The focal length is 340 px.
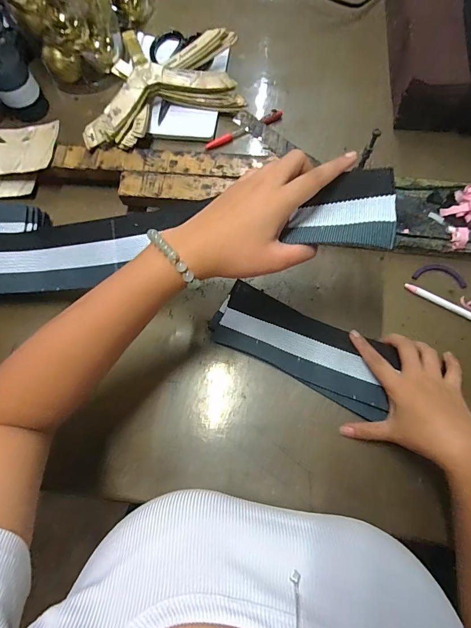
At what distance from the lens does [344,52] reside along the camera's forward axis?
580 millimetres

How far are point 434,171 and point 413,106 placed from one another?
0.10 meters

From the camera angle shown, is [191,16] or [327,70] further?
[191,16]

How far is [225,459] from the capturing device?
0.39 meters

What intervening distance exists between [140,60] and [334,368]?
505 mm

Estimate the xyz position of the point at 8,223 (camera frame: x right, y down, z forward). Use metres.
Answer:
(-0.294, -0.117, 0.463)

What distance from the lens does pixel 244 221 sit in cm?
26.8

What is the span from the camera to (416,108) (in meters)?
0.49

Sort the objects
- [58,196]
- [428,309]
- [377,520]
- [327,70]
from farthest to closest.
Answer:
[327,70] → [58,196] → [428,309] → [377,520]

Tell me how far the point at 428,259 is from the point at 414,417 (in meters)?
0.23

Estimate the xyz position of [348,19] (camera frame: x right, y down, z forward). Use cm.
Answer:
(19.9, -51.4, 60.6)

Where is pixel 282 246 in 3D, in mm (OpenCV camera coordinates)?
(38, -53, 272)

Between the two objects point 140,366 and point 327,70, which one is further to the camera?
point 327,70

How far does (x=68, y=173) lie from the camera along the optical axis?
48.7 cm

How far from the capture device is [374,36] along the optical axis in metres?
0.59

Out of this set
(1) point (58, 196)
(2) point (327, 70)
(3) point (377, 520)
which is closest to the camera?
(3) point (377, 520)

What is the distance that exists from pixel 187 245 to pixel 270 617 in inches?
9.43

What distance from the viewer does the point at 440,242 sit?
1.442 feet

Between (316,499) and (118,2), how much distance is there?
0.81m

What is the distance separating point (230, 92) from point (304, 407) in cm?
46.4

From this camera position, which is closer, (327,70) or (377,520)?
(377,520)

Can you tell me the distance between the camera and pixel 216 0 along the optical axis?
64.1 cm

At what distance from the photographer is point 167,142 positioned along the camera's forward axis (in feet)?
1.77
